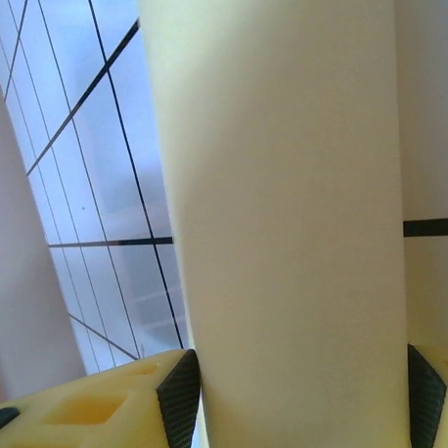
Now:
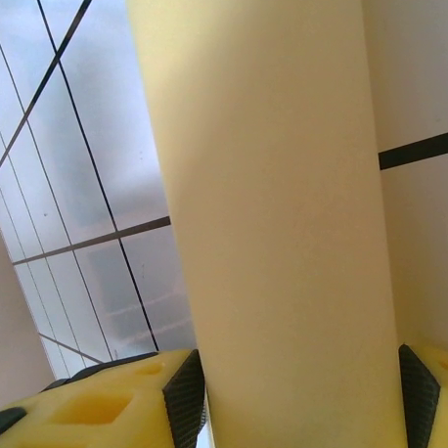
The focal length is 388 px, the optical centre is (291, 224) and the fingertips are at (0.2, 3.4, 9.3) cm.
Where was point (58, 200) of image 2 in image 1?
[96, 196]
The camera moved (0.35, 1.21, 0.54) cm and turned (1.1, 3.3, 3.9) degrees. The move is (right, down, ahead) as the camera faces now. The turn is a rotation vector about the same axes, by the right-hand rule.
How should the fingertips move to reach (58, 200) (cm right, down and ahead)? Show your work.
In image 1: (96, 196)
Lens distortion: small
Without the rotation = (96, 196) rotated by (-1.1, -3.3, -3.9) degrees = (66, 217)
Disparity in y = 217 − 200 = 17 px
Pixels from centre = 217 − 224 = -7 px
Depth = (focal length × move down − pixels from centre × move ahead) / disparity = (388 × 1.21 − (-7) × 0.54) / 17 = (469.48 − (-3.78)) / 17 = 473.26 / 17 = 27.8 cm
Right of the camera ≈ -16.9 cm
Down from the camera ≈ -1.8 cm
From the fingertips = (right, down, depth) − fingertips = (-16.9, -1.8, 27.8) − (0.2, 3.4, 9.3) = (-17.1, -5.2, 18.5) cm
Would closing now pinch that exact spot? no
